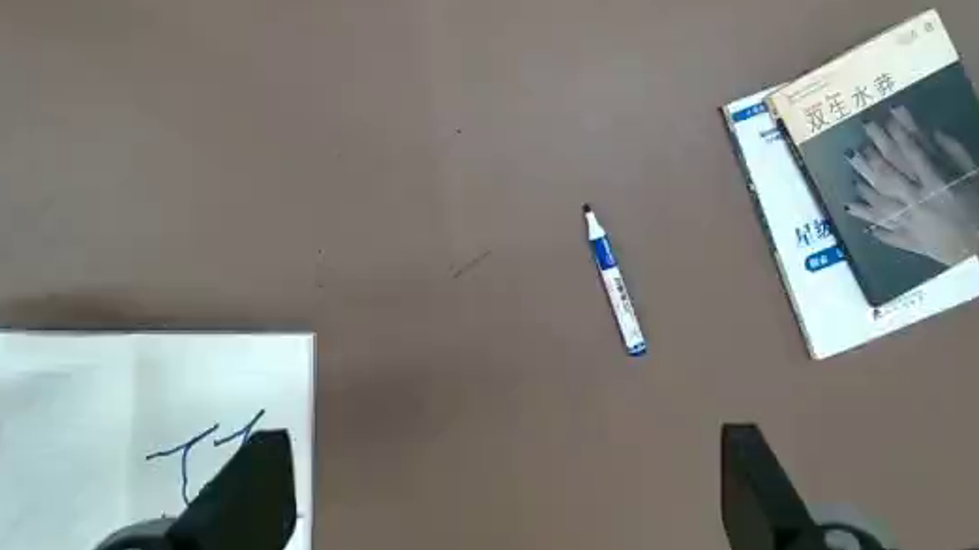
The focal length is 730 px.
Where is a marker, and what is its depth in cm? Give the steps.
Location: (614, 282)
Opposite edges: (587, 206), (638, 353)
Size in pixels = sqrt((638 - 587)^2 + (353 - 206)^2) = 156 px
Real size: about 13.3 cm
Distance from the camera = focal length * real size / size in pixels = 730 * 13.3 / 156 = 62.2 cm
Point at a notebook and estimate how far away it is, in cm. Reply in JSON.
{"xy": [122, 436], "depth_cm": 59.4}
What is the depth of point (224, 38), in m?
0.614
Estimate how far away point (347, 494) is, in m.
0.613
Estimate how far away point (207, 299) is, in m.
0.608
